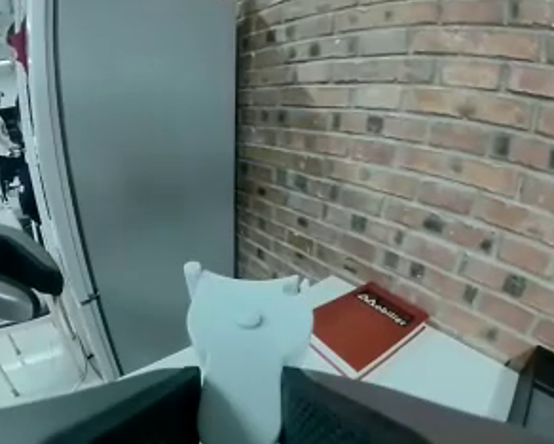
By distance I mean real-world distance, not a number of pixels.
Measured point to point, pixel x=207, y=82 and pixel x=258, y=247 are 57 cm apart.
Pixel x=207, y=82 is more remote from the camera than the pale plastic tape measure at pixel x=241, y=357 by 67 cm.
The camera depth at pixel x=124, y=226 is 71 cm.
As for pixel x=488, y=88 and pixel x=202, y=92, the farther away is pixel x=202, y=92.
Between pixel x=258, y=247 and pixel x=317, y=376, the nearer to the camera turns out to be pixel x=317, y=376.
